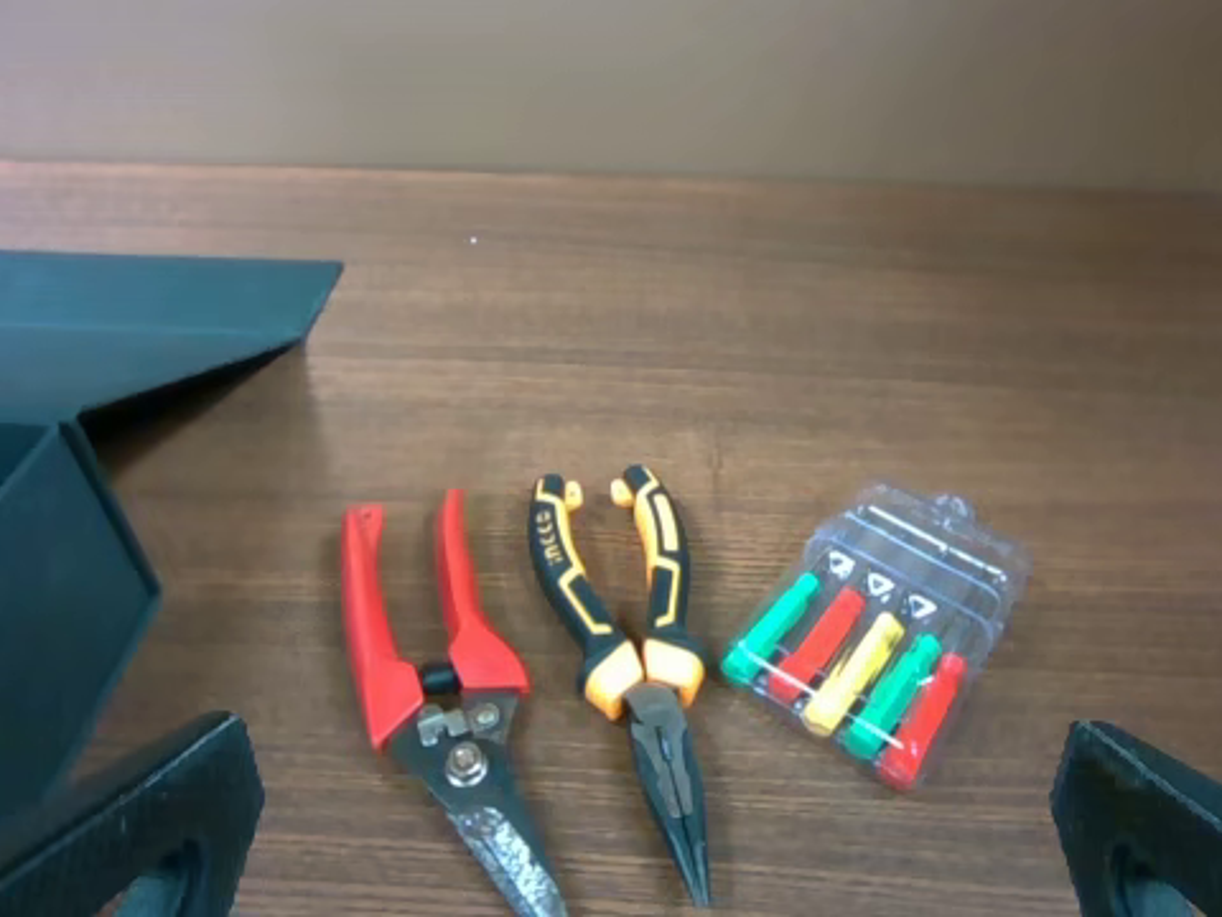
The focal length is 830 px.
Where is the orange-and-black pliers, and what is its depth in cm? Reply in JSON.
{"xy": [444, 739], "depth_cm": 24.3}
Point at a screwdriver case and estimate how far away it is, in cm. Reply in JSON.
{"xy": [861, 648], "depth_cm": 27.8}
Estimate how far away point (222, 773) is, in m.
0.09
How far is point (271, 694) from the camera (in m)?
0.27
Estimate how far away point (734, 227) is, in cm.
53.3
